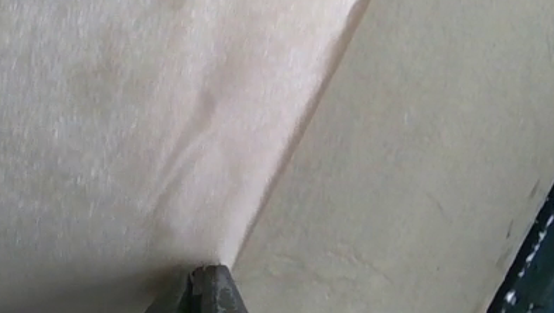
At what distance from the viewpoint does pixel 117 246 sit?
13.0 centimetres

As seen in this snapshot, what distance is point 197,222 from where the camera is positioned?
0.144 metres

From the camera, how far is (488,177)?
9.48 inches

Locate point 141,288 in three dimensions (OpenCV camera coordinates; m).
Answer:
(-0.032, 0.031, 0.140)

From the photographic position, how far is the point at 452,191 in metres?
0.225

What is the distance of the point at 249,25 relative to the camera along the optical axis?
0.431 ft

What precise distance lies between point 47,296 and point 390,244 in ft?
0.404

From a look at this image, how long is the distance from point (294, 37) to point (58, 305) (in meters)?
0.080

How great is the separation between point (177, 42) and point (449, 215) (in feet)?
0.479

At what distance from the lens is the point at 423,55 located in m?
0.179

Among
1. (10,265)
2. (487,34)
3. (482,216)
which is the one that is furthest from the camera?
(482,216)

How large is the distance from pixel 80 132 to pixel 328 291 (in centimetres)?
10.9

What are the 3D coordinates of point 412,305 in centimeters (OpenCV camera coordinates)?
(5.3, 5.9, 24.2)

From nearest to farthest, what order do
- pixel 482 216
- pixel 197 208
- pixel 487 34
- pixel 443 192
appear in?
pixel 197 208 < pixel 487 34 < pixel 443 192 < pixel 482 216

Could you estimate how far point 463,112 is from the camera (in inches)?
8.16

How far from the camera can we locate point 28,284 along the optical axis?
0.389 ft

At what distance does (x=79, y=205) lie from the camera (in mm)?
120

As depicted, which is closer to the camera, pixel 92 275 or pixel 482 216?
pixel 92 275

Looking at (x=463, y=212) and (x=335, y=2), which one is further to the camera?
(x=463, y=212)

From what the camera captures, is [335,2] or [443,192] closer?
[335,2]

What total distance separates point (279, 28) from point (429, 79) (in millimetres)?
67

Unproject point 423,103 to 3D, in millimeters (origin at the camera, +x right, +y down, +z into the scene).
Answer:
(45, -16, 189)
